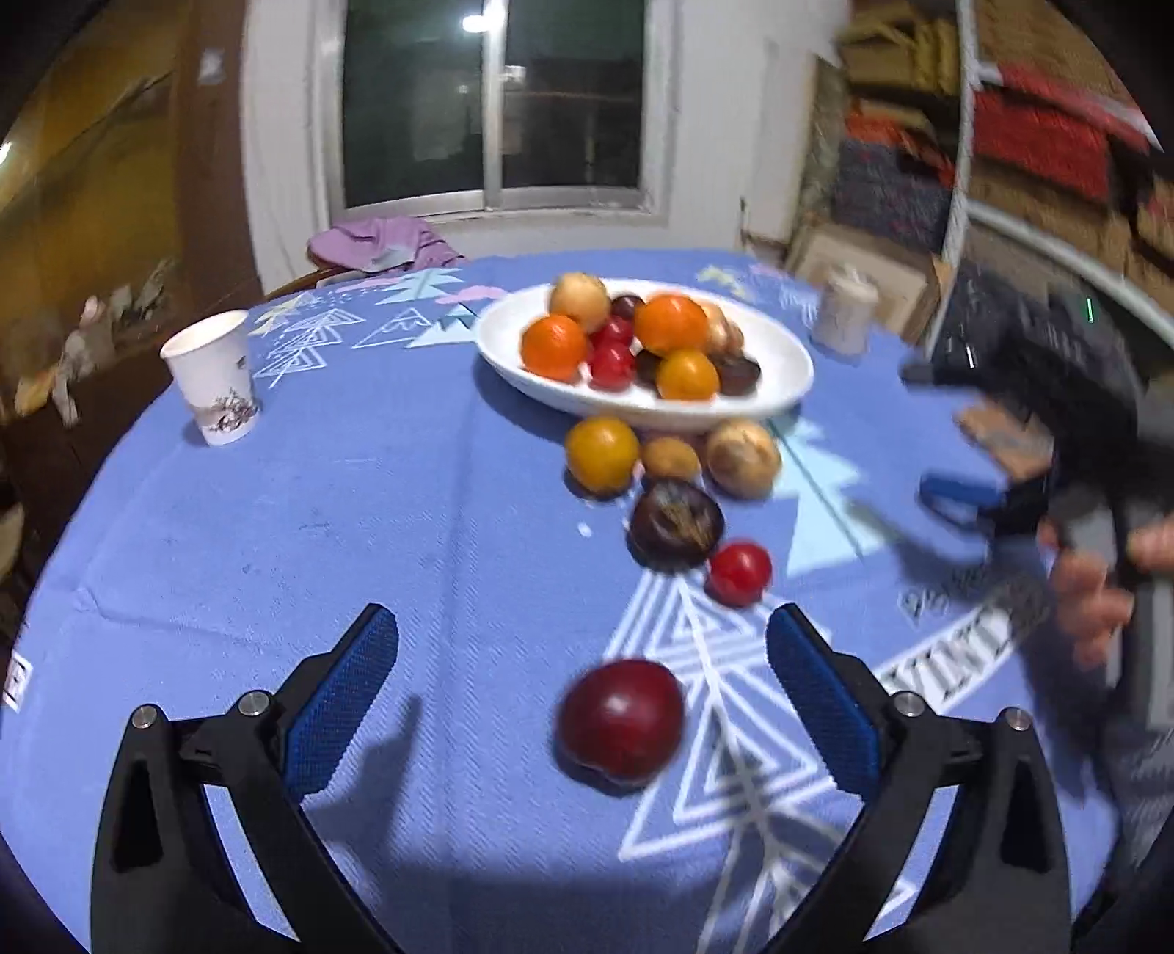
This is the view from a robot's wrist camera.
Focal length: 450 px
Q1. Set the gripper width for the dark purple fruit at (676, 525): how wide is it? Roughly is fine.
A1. 4 cm.

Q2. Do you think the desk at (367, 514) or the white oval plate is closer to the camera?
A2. The desk.

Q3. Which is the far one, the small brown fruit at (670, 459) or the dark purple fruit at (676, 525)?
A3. The small brown fruit.

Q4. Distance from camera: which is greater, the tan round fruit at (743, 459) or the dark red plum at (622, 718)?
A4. The tan round fruit.

